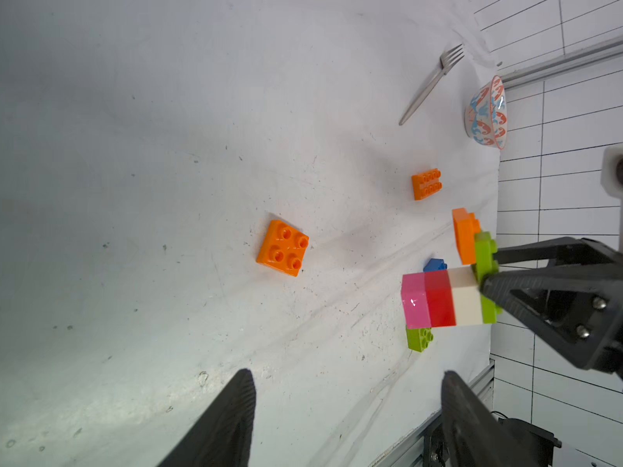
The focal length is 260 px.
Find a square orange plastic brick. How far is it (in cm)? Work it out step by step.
Position in the image: (285, 242)
Endpoints: (264, 239), (303, 254)
Apparent span = √((303 − 264)² + (254 − 239)²) = 42 px
Real span ≈ 3.3 cm
Depth = focal length × real span / apparent span = 260 × 3.3 / 42 = 20.4 cm
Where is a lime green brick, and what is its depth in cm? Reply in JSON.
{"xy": [420, 337], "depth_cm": 33.7}
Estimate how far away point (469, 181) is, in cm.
52.4
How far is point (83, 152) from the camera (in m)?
0.121
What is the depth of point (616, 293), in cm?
15.5
